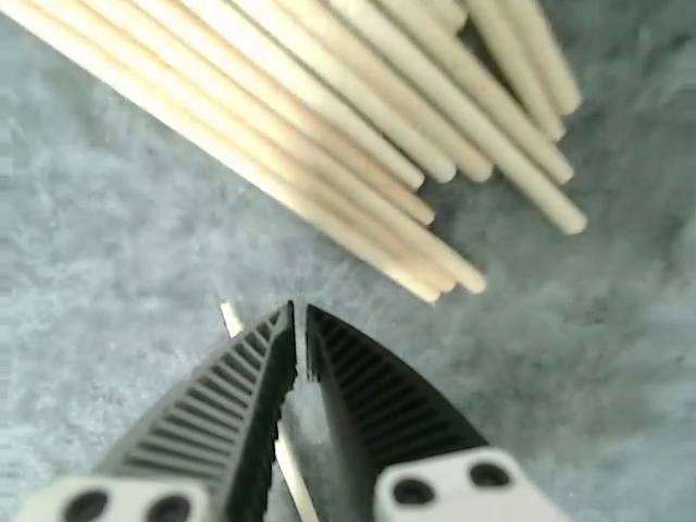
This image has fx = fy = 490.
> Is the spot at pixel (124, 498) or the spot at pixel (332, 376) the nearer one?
The spot at pixel (124, 498).
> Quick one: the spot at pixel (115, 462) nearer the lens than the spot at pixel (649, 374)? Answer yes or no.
Yes.
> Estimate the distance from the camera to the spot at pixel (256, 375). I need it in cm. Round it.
10 cm.
